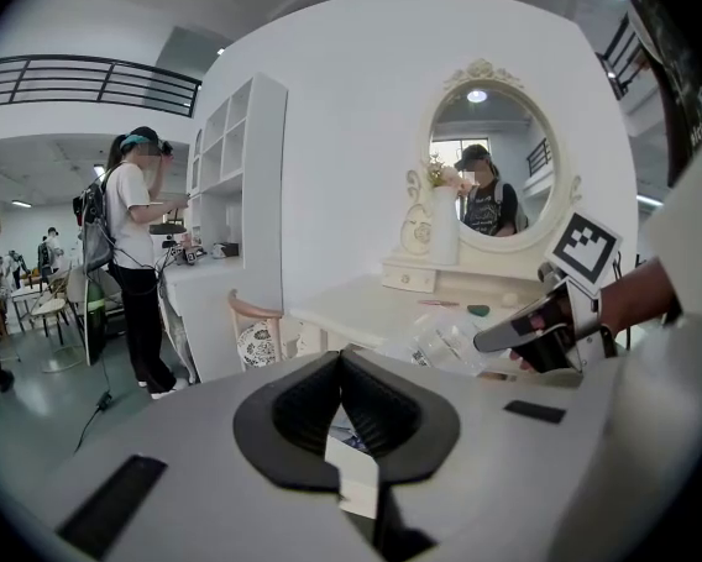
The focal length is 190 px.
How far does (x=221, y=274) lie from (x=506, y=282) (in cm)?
114.6

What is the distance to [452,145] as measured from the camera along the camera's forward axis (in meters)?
0.53

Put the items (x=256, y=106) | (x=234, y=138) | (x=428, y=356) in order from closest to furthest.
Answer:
1. (x=428, y=356)
2. (x=256, y=106)
3. (x=234, y=138)

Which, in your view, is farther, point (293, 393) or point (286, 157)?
point (286, 157)

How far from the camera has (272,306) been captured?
42.33 inches

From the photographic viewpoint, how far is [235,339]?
873 mm

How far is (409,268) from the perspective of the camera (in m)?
0.57

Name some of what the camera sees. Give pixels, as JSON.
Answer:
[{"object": "person", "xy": [139, 262]}]

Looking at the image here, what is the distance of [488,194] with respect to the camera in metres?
0.52

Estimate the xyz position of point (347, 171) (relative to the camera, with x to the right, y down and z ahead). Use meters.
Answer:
(-0.009, -0.487, 0.742)

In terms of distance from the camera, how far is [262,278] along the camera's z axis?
98.4 centimetres

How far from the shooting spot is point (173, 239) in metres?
1.41

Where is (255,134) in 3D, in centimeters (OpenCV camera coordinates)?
(-49.8, -76.9, 73.2)

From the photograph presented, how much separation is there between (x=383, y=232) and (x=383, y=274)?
0.20 meters

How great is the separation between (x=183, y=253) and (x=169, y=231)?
112.6 centimetres

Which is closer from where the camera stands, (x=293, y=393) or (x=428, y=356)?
(x=293, y=393)

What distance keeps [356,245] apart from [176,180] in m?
3.03

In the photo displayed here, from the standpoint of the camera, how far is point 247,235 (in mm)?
852
